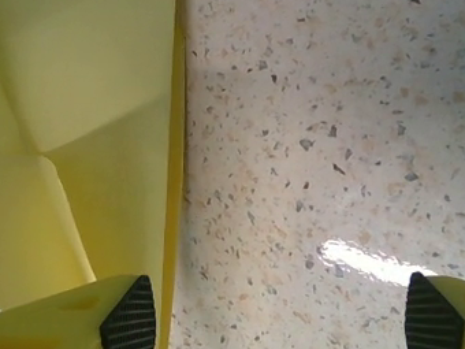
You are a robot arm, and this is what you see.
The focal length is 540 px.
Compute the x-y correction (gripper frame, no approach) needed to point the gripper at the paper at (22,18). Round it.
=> Left by 9 cm and up by 1 cm
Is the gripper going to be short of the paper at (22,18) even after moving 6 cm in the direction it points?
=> Yes
